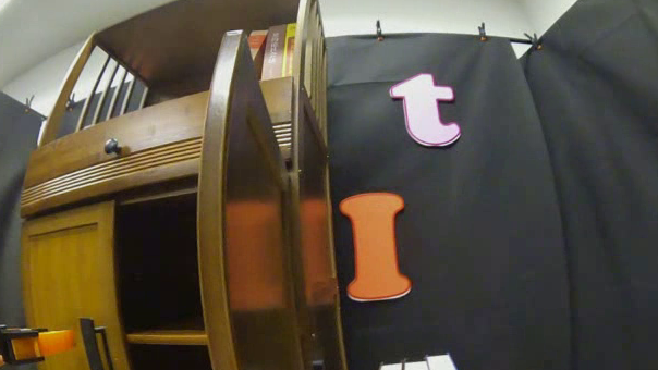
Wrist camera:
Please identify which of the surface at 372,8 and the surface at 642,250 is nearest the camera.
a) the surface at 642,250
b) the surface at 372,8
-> a) the surface at 642,250
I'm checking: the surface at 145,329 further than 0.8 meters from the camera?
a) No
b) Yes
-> a) No
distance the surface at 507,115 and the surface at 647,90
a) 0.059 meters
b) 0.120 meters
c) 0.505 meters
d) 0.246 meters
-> c) 0.505 meters
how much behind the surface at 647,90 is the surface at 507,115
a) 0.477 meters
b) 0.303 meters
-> a) 0.477 meters
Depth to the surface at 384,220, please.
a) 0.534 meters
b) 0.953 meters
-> b) 0.953 meters
